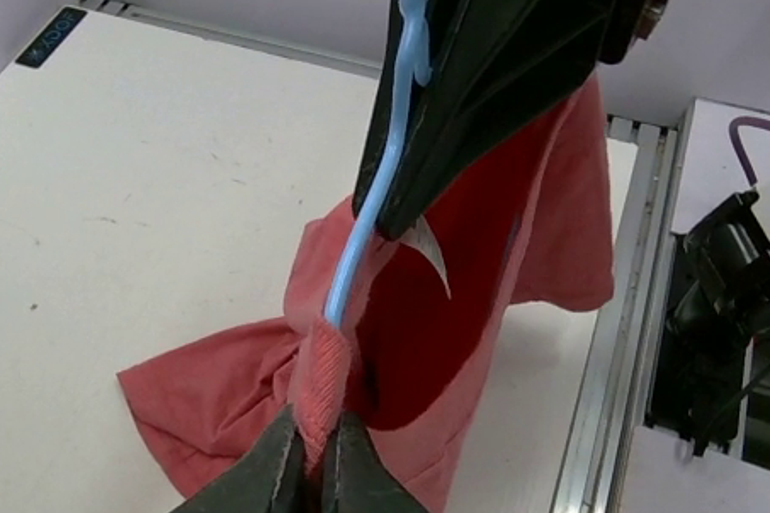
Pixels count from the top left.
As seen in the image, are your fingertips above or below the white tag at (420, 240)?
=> In the image, the fingertips are below the white tag at (420, 240).
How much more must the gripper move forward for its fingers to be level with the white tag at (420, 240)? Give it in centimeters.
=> Approximately 7.1 cm.
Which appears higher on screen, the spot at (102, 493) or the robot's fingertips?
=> The robot's fingertips are higher in the 2D image.
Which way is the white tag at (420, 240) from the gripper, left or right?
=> Right, I think.
